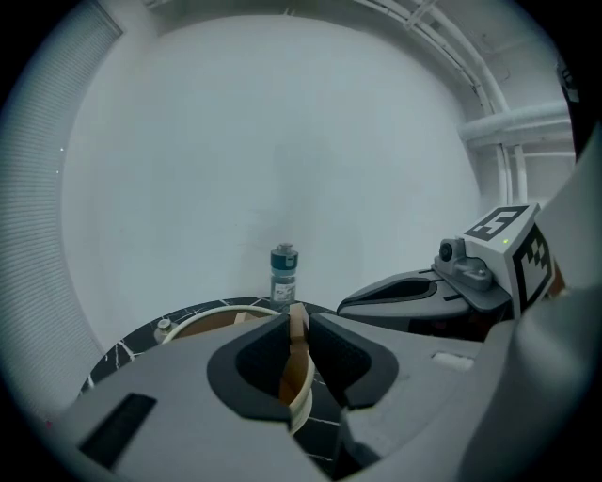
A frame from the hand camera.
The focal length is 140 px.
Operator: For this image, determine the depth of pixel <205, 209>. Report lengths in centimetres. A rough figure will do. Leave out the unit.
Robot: 54
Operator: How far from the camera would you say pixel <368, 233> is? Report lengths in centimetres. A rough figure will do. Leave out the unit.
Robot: 68
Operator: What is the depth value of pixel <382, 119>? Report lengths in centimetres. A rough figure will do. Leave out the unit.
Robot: 58
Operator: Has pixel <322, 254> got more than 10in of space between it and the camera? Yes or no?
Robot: yes
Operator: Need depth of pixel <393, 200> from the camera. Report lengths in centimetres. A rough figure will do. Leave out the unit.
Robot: 67
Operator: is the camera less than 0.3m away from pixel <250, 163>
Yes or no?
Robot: no
